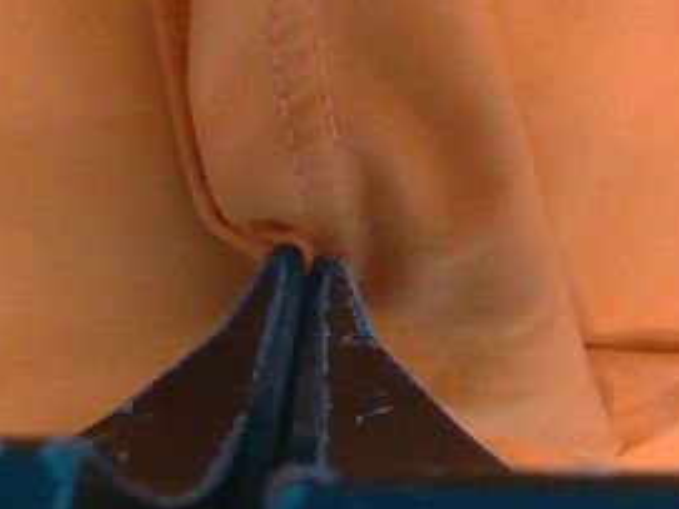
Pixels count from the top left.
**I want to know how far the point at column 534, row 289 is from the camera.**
~6.6 in

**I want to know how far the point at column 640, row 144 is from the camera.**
~6.5 in

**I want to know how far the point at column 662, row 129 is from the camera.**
~6.5 in

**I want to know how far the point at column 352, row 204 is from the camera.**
~5.8 in

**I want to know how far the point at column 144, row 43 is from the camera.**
~4.9 in

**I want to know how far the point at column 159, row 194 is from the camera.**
~5.6 in

